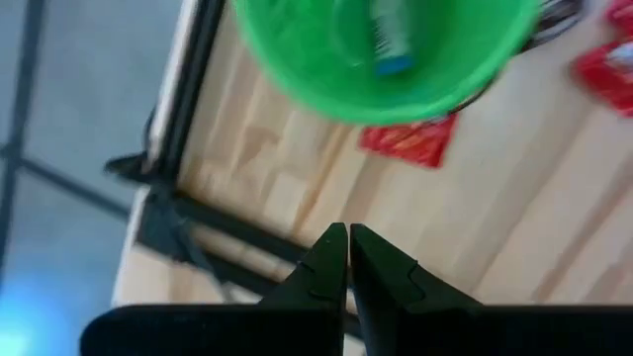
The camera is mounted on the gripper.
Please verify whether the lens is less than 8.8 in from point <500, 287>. no
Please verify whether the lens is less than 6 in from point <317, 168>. no
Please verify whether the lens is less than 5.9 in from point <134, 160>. no
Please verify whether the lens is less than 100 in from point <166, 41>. yes
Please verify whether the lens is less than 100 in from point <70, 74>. yes
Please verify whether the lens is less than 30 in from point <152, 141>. yes
